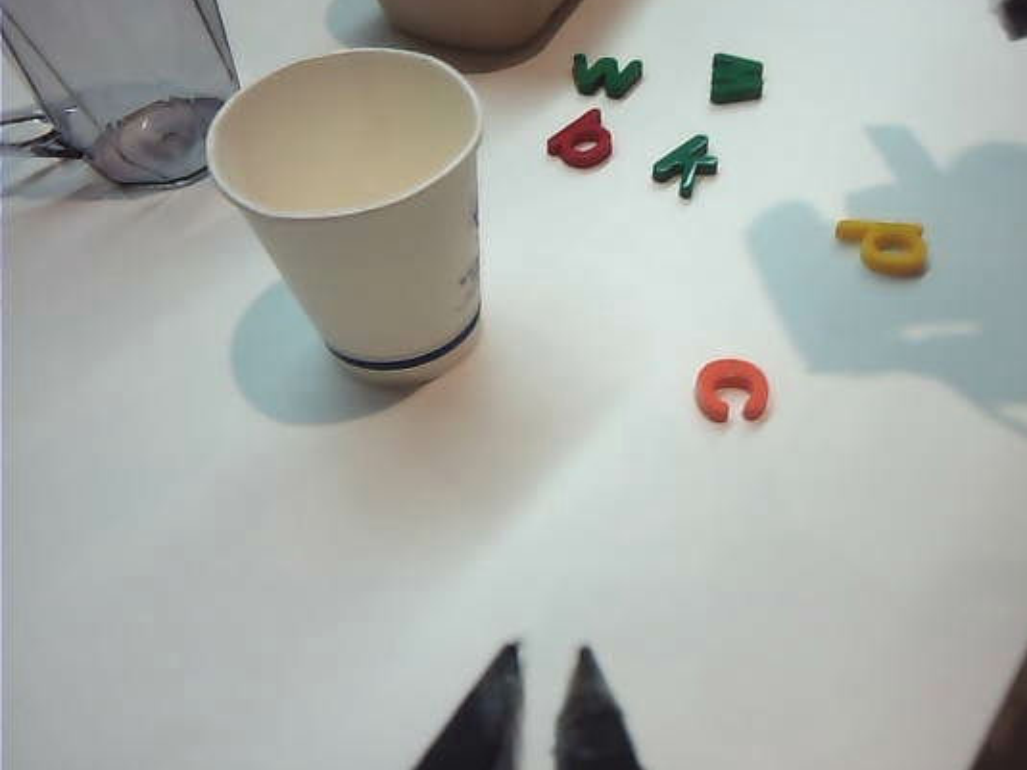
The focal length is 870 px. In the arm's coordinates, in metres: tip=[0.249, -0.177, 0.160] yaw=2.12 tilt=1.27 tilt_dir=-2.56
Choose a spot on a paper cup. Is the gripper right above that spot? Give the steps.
Paper cup: pixel (342, 156)
Spot straight below the gripper: below the image
Gap right in the image ≈ -0.091 m
Gap up in the image ≈ 0.193 m
Image right, in the arm's axes = (cos(yaw), sin(yaw)) = (cos(2.12), sin(2.12)) = (-0.522, 0.853)
Image up, in the arm's axes = (-sin(yaw), cos(yaw)) = (-0.853, -0.522)
Move = gap right · image right + gap up · image up = -0.091 · (-0.522, 0.853) + 0.193 · (-0.853, -0.522) = (-0.117, -0.178) m
New position = tip + move = (0.249, -0.177) + (-0.117, -0.178) = (0.132, -0.355) m
Length of the move = √((-0.117)² + (-0.178)²) = 0.213 m
Lined up (within 0.02 m)? 0.213 ≥ 0.02, so no
